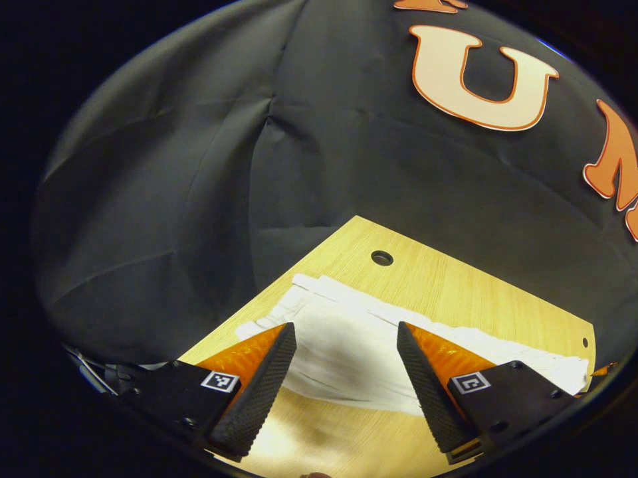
Prompt: What's the camera depth reading for the table at (454, 285)? Report lengths in centimetres. Leave out the unit.
Response: 40.8

Prompt: Would you say pixel (524, 278) lies more than 80 centimeters from where the camera is?
Response: no

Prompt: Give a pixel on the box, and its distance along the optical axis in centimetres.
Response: box not visible

Prompt: what depth is pixel (207, 374) at
Report lengths in centimetres. Leave out the unit.
Response: 6.8

